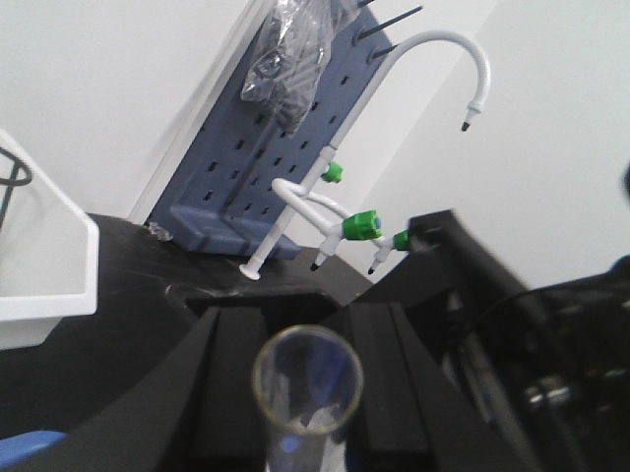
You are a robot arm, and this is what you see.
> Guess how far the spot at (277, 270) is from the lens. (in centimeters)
101.3 centimeters
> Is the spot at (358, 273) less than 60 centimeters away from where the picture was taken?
No
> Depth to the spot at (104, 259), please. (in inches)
25.1 inches
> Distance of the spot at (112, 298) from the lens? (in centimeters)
56.5 centimeters
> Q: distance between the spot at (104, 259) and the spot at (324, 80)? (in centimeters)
53.4 centimeters
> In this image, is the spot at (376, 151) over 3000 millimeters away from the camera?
No
